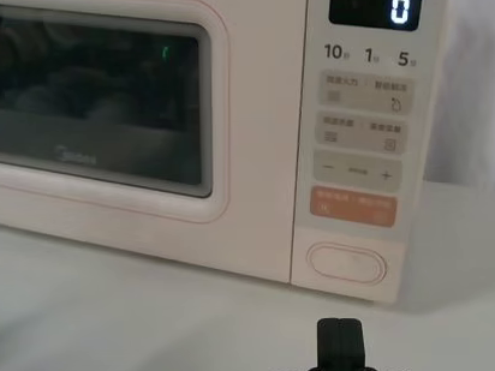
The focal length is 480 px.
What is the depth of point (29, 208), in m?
0.389
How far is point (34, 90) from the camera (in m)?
0.350
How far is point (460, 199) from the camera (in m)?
0.548
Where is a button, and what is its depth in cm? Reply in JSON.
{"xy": [335, 261], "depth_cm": 34.1}
